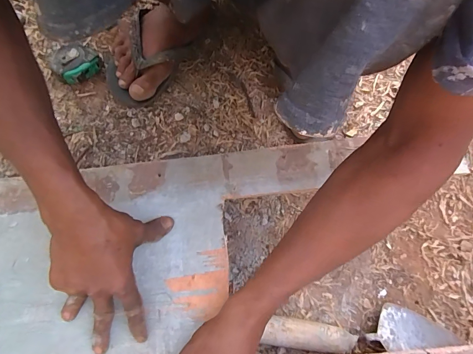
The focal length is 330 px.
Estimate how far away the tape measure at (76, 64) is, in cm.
51.4
